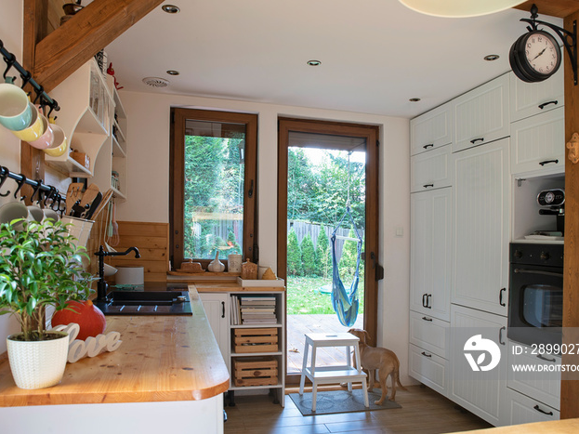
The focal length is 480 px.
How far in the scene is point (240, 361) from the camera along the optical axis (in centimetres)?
369

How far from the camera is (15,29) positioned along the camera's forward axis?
143 centimetres

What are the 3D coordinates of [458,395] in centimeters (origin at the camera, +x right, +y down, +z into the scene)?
(122, 129, 348)

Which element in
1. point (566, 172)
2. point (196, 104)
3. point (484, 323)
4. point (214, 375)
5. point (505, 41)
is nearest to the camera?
point (214, 375)

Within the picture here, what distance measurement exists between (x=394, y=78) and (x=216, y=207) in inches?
69.5

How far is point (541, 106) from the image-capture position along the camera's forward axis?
2803mm

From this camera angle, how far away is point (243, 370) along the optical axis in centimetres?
360

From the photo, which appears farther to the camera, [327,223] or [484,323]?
[327,223]

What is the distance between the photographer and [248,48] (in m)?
2.86

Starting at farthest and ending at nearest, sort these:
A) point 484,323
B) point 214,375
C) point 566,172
1. point 484,323
2. point 566,172
3. point 214,375

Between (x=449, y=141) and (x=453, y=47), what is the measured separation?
3.51ft

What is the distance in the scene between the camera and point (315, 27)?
8.37ft

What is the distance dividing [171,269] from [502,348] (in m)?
2.49

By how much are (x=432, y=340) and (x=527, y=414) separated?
1.08m

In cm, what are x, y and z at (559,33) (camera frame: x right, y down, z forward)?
(120, -81, 213)

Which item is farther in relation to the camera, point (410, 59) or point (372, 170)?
point (372, 170)

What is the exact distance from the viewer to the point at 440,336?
3745 mm

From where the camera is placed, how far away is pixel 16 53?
1441 millimetres

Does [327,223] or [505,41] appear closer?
[505,41]

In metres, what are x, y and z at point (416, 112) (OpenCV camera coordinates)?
(1.10, -0.90, 4.17)

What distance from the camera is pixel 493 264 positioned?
10.4ft

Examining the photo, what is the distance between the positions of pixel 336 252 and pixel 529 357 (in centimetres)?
185

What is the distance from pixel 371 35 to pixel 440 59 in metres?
0.57
